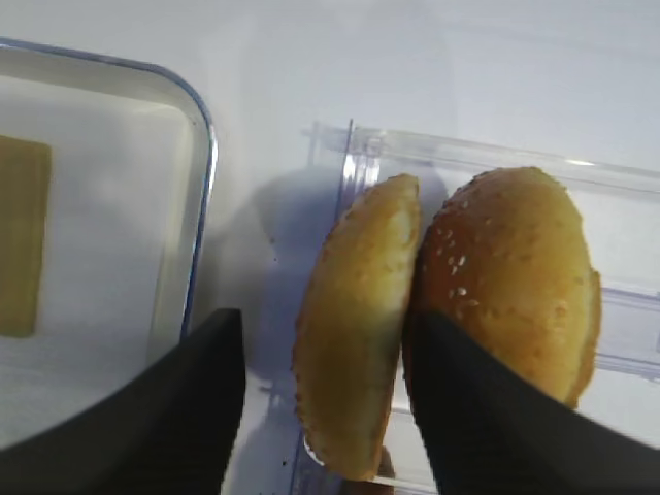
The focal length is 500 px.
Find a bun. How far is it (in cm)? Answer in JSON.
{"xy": [349, 324], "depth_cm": 12.5}
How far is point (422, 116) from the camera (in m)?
0.216
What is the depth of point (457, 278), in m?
0.137
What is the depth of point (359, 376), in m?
0.124
